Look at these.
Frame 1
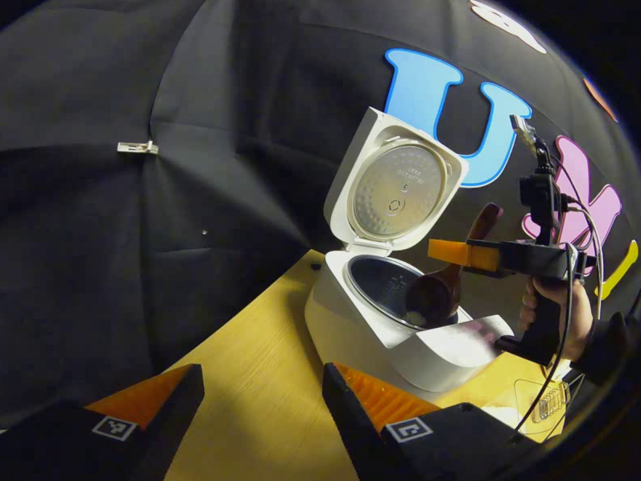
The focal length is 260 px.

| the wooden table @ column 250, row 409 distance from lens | 242mm. |
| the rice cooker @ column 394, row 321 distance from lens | 296mm. |
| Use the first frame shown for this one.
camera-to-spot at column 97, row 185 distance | 360mm. |
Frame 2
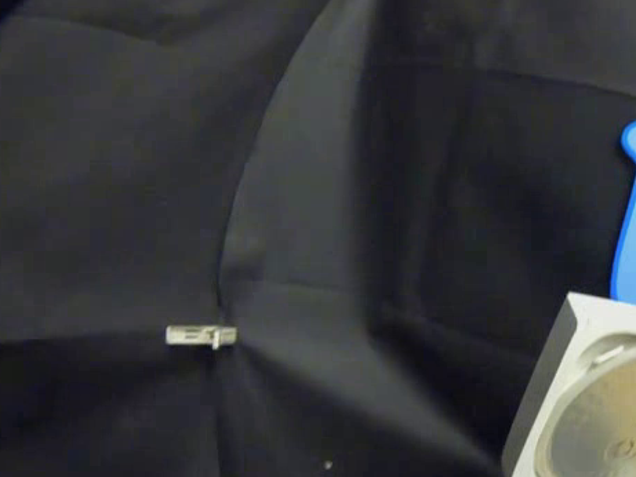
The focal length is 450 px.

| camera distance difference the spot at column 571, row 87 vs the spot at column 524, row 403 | 130mm. |
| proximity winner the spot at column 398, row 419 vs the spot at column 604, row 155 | The spot at column 604, row 155. |
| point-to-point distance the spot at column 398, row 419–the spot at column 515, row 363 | 217mm. |
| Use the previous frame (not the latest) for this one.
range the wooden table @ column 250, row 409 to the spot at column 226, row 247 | 524mm. |
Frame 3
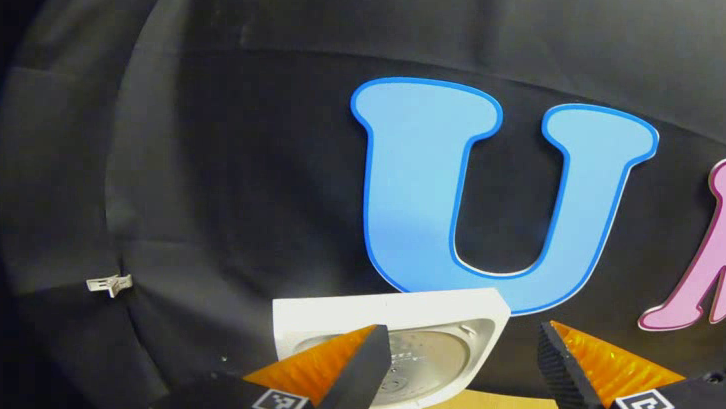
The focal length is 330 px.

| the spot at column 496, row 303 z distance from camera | 287mm. |
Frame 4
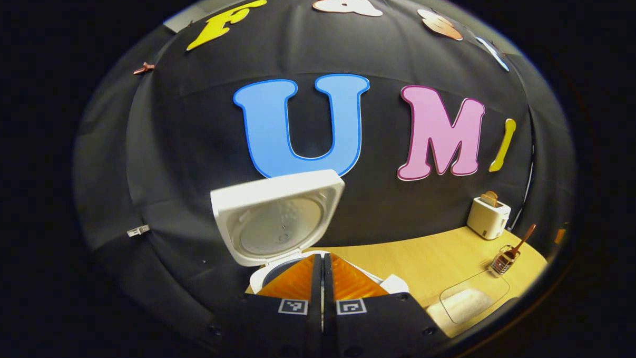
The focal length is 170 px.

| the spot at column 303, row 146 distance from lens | 406mm. |
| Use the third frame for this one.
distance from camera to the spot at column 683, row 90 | 185mm. |
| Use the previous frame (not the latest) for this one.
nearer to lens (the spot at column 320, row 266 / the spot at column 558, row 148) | The spot at column 558, row 148. |
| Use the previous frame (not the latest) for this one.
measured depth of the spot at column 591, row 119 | 246mm. |
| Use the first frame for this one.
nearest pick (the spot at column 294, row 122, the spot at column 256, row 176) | The spot at column 294, row 122. |
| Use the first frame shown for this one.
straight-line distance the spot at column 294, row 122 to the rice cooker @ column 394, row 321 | 494mm. |
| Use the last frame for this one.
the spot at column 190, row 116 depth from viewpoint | 362mm. |
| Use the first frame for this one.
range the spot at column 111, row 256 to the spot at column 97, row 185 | 190mm. |
